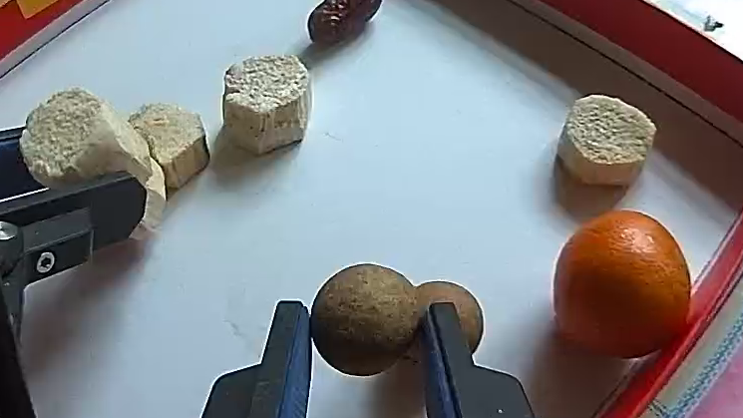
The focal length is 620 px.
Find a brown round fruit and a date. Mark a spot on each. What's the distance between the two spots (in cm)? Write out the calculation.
Brown round fruit: at (362, 312), depth ≈ 11.5 cm
Date: at (351, 1), depth ≈ 20.8 cm
Offset across the image ≈ 8.5 cm
Depth offset = 20.8 - 11.5 = 9.3 cm
Straight-line distance = √(offset across the image² + depth offset²) = √(8.5² + 9.3²) = 12.6 cm
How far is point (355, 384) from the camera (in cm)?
14.5
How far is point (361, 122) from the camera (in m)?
0.194
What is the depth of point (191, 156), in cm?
18.0
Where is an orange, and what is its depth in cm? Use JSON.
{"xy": [623, 285], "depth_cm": 12.4}
